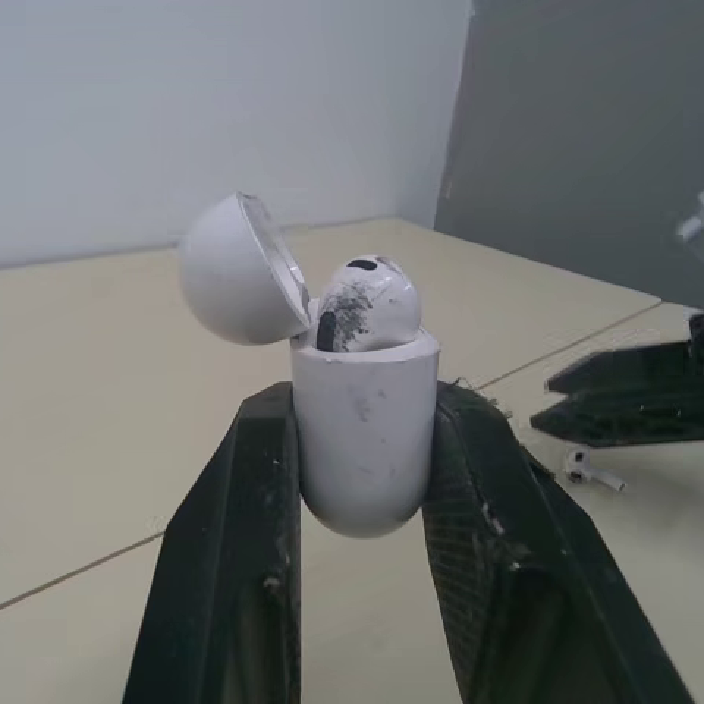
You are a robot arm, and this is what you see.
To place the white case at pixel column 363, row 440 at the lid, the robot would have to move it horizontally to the left in the image.
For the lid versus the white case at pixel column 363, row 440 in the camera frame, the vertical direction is up.
